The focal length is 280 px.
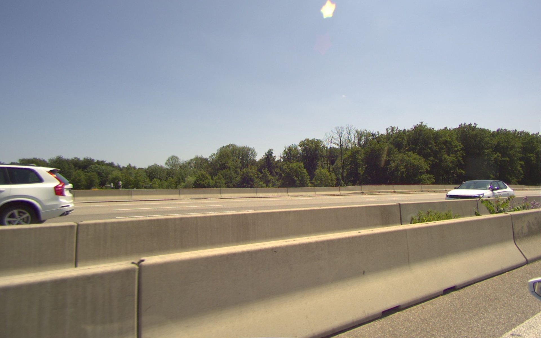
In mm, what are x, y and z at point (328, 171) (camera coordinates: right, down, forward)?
(15398, 27, 75819)

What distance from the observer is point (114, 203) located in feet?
26.8

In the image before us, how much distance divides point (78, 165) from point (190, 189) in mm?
15272

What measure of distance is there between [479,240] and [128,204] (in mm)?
8603

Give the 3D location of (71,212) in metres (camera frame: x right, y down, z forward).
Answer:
(-5.54, 1.11, 7.64)

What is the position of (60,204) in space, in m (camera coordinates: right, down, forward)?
(-5.75, 0.86, 7.53)

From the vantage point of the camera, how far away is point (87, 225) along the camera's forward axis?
809 cm

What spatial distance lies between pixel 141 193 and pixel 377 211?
688 cm

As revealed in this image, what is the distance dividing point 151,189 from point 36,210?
2.82 metres

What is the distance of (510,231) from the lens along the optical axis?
16.3 ft

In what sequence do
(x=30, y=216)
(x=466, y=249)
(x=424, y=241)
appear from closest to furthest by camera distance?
(x=424, y=241)
(x=466, y=249)
(x=30, y=216)

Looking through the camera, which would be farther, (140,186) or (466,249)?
(140,186)

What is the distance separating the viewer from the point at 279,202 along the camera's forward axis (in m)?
17.2

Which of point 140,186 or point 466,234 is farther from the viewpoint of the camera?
point 140,186

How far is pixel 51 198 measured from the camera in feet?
24.4

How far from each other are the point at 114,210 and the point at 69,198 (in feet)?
3.76

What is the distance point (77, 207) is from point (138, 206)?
156 cm

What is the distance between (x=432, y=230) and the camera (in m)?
3.75

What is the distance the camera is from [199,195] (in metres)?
23.4

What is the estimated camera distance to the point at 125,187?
330 inches

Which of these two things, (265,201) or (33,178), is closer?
(33,178)

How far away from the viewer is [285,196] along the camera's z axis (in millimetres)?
23960

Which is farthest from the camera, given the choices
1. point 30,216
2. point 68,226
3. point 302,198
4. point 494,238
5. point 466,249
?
point 302,198
